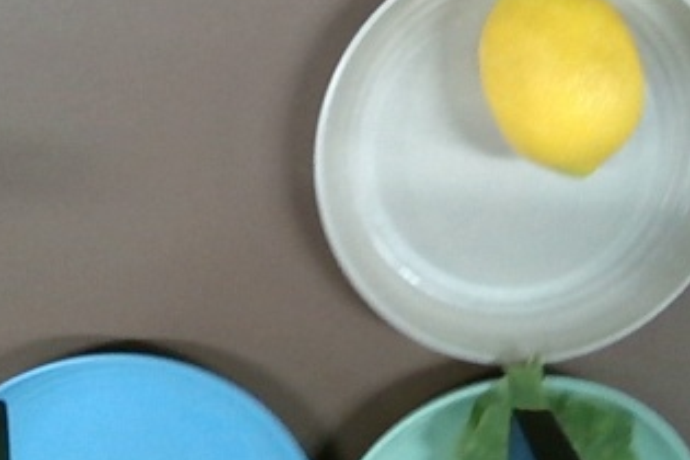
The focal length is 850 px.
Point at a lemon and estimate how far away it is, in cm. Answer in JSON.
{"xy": [557, 51], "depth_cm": 33.6}
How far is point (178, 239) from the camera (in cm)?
40.6
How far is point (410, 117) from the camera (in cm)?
39.4
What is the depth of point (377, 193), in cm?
39.7
